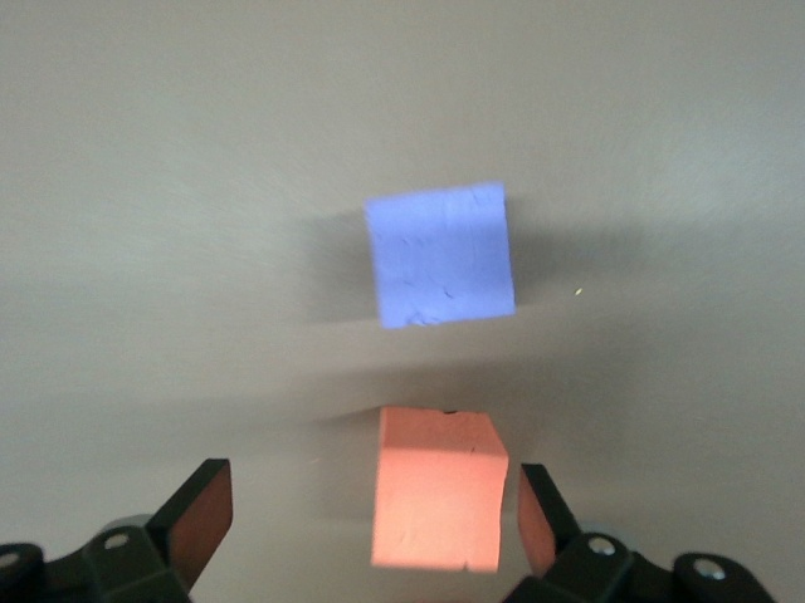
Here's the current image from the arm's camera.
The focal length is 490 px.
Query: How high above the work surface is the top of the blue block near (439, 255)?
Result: 59 mm
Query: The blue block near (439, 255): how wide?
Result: 61 mm
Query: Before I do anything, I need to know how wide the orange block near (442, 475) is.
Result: 62 mm
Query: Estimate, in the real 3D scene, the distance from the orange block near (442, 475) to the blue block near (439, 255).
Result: 106 mm
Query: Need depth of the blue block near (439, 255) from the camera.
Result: 219 mm
